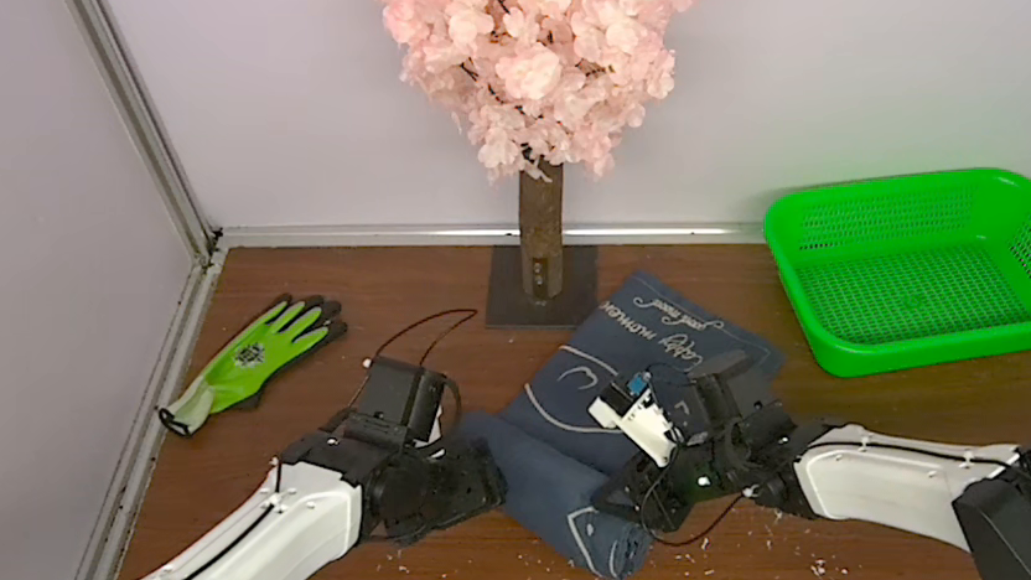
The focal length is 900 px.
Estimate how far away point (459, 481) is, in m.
0.81
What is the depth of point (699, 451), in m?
0.82
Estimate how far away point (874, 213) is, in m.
1.17
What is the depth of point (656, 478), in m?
0.82
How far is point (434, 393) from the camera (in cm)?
73.7
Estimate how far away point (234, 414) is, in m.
1.05
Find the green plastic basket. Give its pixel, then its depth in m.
(942, 268), 1.189 m
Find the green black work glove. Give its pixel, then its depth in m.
(298, 325), 1.115 m
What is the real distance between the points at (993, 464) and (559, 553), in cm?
47.2
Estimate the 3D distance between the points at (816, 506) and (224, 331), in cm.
78.3
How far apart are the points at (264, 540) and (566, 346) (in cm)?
59.3
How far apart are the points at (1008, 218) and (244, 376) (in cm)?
98.6
